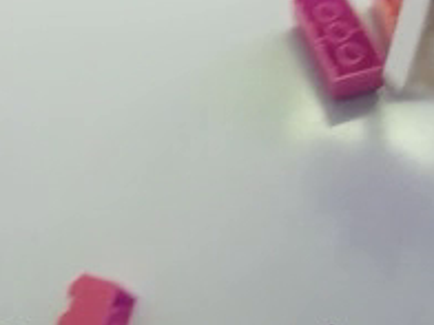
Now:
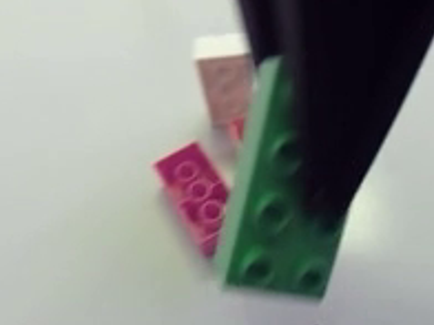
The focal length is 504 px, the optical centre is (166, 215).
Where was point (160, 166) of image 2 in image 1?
[299, 2]
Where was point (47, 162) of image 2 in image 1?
out of view
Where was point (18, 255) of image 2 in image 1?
[124, 66]
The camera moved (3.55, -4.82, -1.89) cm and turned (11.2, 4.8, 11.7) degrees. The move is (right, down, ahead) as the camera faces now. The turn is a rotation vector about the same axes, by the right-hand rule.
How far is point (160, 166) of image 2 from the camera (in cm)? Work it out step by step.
In image 1: (299, 2)
Lens distortion: too large to triangulate
Estimated depth ≈ 30.2 cm
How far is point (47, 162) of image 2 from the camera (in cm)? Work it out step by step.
In image 1: out of view, so can't triangulate
Estimated depth ≈ 35.3 cm
